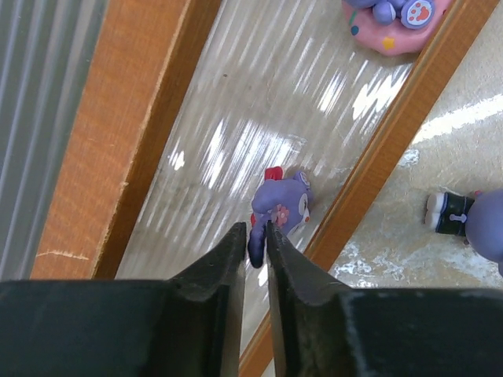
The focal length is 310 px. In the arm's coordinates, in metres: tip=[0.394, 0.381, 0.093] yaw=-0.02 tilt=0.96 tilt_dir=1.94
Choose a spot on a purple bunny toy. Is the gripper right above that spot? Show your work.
Purple bunny toy: pixel (280, 202)
Going straight down, the gripper lands at: (254, 230)
Error right in the picture ≈ 0.007 m
Error up in the picture ≈ 0.013 m
Picture right, in the arm's axes = (cos(yaw), sin(yaw)) = (cos(-0.02), sin(-0.02)) = (1.000, -0.020)
Picture up, in the arm's axes = (-sin(yaw), cos(yaw)) = (0.020, 1.000)
Move = error right × picture right + error up × picture up = 0.007 × (1.000, -0.020) + 0.013 × (0.020, 1.000) = (0.007, 0.013) m
Target = tip + move = (0.394, 0.381) + (0.007, 0.013) = (0.401, 0.394) m
Length of the move = √(0.007² + 0.013²) = 0.015 m
Lined up (within 0.02 m)? 0.015 < 0.02, so yes
